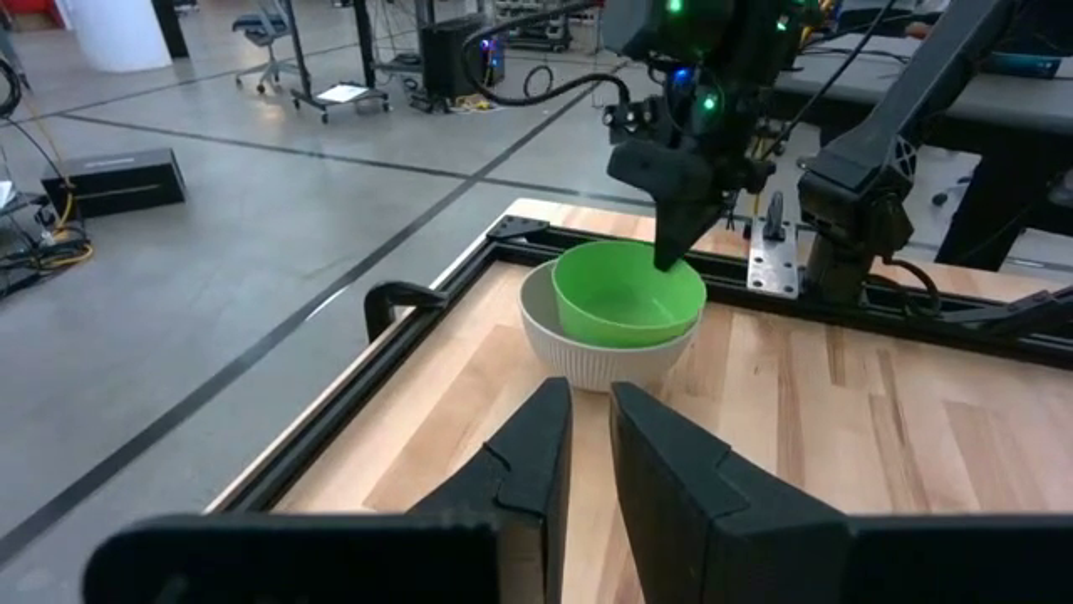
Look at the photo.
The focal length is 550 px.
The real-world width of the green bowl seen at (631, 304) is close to 11.8 cm.
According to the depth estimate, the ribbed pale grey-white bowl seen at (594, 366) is 40.1 cm from the camera.
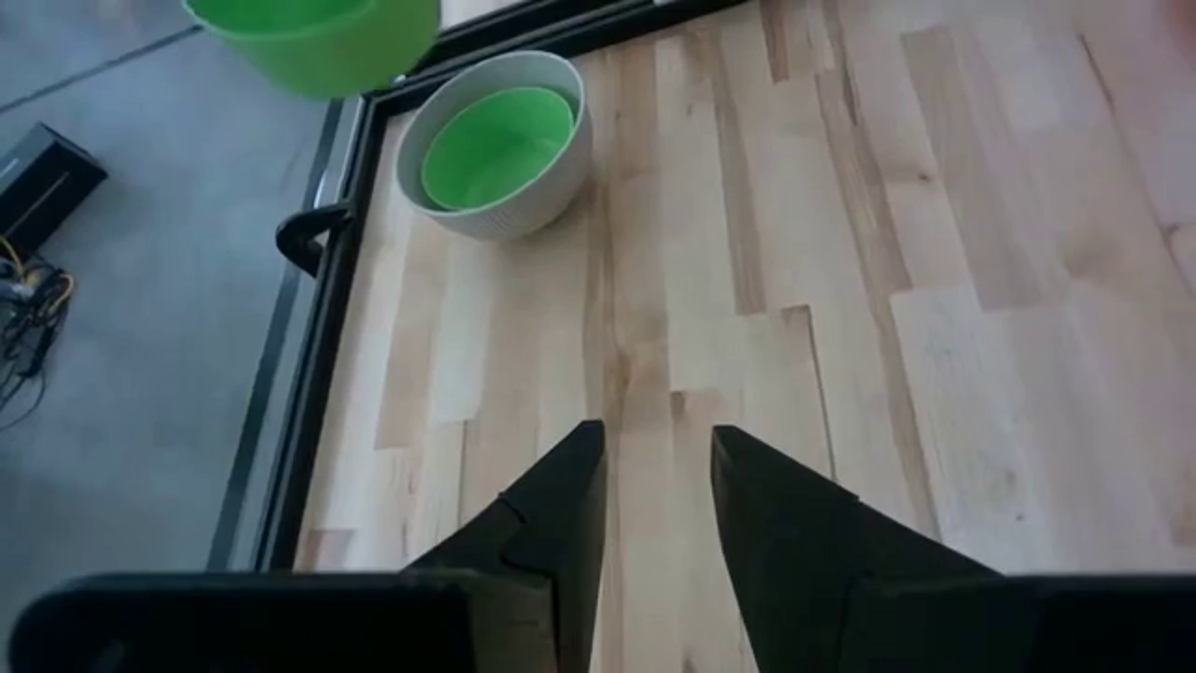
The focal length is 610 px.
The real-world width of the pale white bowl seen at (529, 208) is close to 14.7 cm.
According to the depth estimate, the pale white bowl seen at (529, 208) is 40.4 cm from the camera.
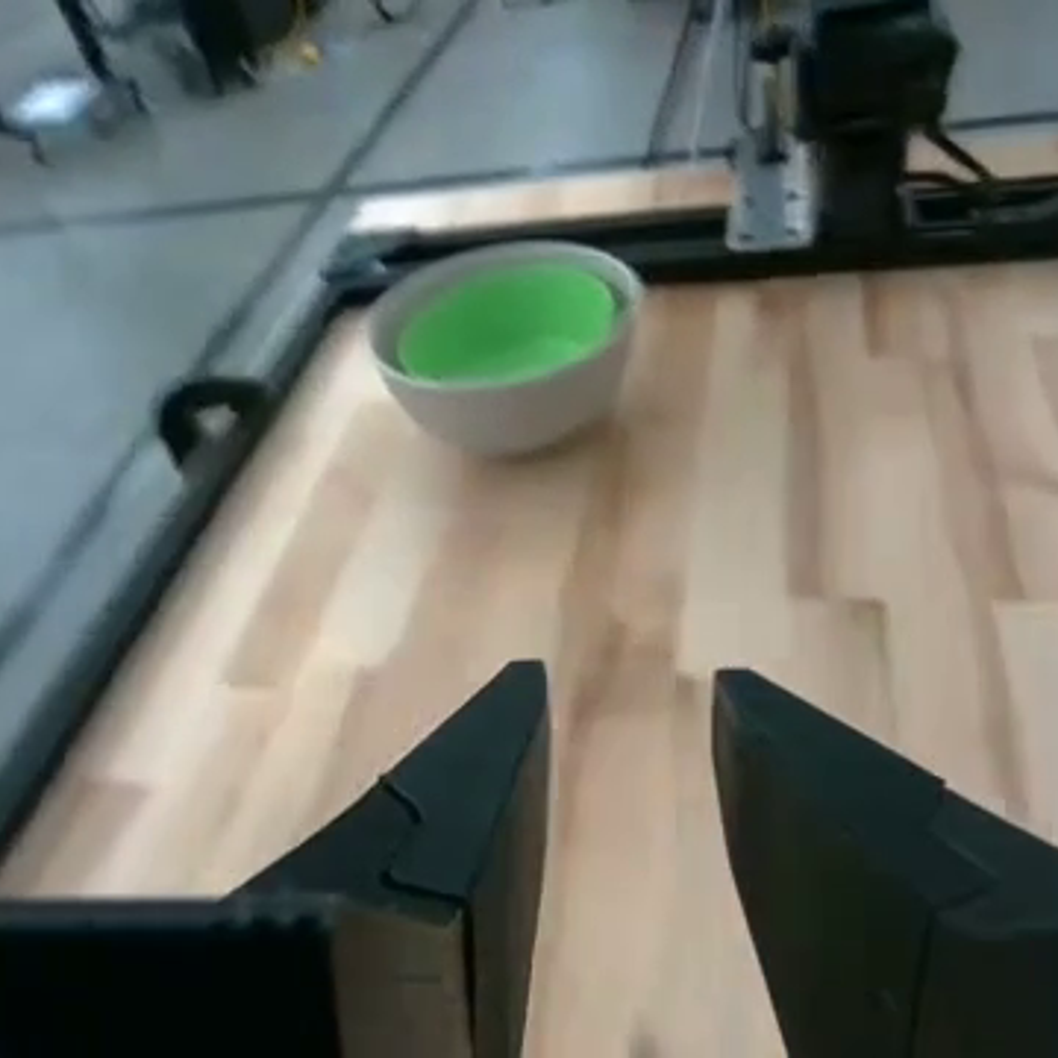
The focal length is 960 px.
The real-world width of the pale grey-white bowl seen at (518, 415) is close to 14.2 cm.
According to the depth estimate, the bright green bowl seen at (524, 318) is 56.8 cm from the camera.
